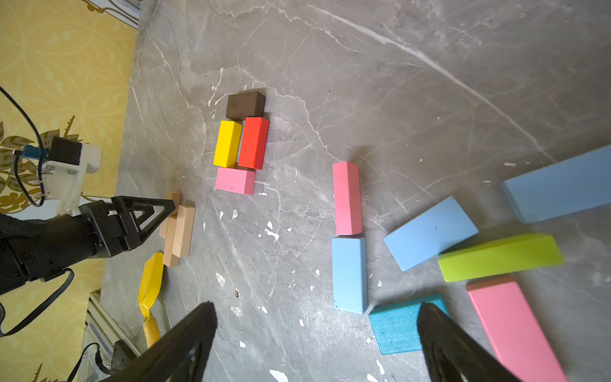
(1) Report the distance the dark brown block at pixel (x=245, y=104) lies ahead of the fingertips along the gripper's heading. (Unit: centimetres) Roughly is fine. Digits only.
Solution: 24
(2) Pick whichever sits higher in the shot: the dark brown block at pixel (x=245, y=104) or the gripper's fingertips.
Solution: the dark brown block at pixel (x=245, y=104)
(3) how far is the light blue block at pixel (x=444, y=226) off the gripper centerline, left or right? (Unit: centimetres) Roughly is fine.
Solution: 10 right
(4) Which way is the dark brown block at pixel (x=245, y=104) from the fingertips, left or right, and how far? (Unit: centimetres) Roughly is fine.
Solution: 9 left
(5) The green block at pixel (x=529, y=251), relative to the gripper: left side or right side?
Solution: right
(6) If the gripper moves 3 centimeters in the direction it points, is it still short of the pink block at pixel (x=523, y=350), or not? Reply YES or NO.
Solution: NO
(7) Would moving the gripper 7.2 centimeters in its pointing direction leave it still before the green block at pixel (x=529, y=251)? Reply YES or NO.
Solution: NO
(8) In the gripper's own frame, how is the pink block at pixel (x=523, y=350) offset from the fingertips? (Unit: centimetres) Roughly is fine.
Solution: 13 right, 5 down and 2 forward
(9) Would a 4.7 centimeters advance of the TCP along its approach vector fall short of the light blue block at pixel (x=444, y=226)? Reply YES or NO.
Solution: YES
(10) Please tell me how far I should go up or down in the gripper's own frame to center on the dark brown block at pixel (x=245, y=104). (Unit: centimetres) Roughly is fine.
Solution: 6 up
